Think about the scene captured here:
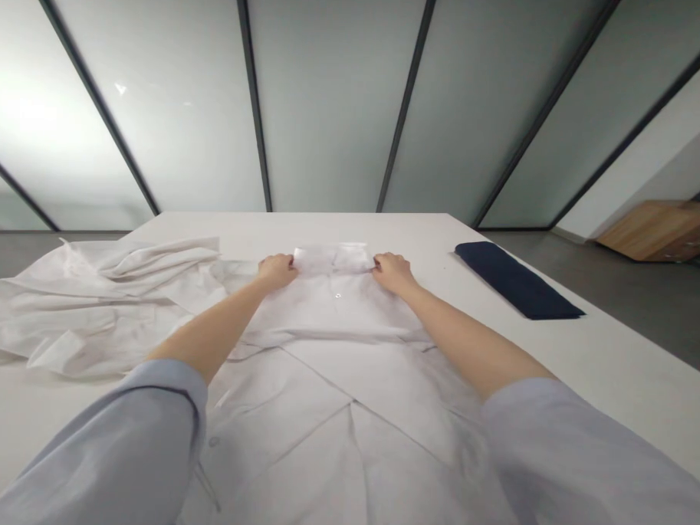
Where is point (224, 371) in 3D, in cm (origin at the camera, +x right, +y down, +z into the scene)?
(-19.0, 21.7, 33.8)

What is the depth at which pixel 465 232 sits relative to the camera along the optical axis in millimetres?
870

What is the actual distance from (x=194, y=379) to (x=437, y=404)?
310 millimetres

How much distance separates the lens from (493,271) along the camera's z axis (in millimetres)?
669

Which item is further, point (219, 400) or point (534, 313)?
point (534, 313)

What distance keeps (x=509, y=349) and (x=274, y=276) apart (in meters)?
0.364

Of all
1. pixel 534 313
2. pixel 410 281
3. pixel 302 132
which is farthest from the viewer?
pixel 302 132

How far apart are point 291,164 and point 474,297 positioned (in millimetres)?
1801

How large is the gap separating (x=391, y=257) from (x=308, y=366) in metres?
0.316

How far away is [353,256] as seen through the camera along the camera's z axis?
51.2 centimetres

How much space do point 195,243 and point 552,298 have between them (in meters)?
0.806

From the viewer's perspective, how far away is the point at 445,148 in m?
1.904

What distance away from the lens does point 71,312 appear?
0.337 metres

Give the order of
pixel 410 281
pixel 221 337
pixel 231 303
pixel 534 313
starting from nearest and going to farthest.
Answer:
pixel 221 337, pixel 231 303, pixel 410 281, pixel 534 313

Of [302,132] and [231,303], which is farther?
[302,132]

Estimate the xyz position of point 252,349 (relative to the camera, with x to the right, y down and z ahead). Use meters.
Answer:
(-0.154, 0.183, 0.361)

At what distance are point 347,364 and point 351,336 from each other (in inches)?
2.18

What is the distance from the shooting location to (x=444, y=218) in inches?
37.95

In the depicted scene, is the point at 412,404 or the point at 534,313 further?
the point at 534,313

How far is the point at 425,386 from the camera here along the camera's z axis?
358 millimetres

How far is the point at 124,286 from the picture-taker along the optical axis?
36.7 cm

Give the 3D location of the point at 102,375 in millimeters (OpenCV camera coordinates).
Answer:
(-352, 215, 296)

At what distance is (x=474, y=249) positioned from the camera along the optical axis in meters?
0.752
